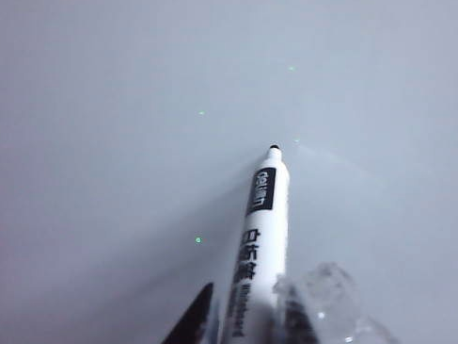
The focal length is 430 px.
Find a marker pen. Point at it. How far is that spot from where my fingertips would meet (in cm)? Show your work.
Where the fingertips would meet: pixel (250, 290), depth ≈ 9.6 cm
Marker pen: pixel (262, 245), depth ≈ 11.9 cm
Ahead = object depth - fingertip depth = 11.9 - 9.6 = 2.3 cm
Right of the fingertips ≈ 0.1 cm
Down from the fingertips ≈ -0.3 cm
Straight-line distance = √(ahead² + right² + down²) = √(2.3² + 0.1² + (-0.3)²) = 2.3 cm
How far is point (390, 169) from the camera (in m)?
0.185
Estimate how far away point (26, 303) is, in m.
0.219
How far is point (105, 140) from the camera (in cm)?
21.3
